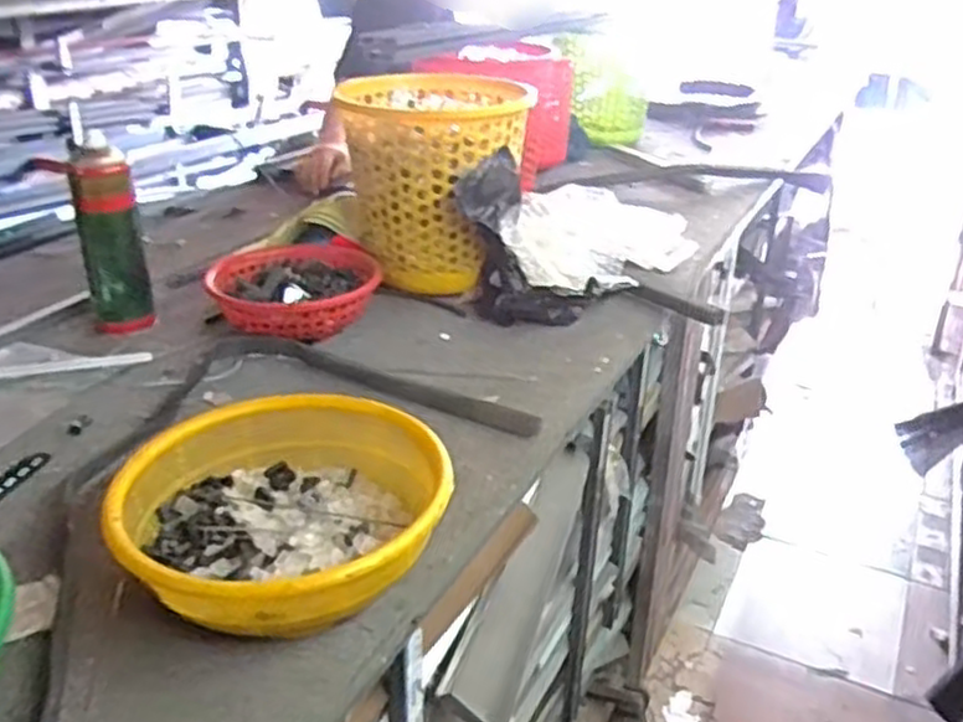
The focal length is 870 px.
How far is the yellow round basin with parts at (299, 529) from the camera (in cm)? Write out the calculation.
Edges: (99, 509), (447, 509)
Real size ≈ 25.7 cm
Apparent size = 447 - 99 = 348 px
Depth = focal length × real size / apparent size = 870 × 25.7 / 348 = 64.2 cm
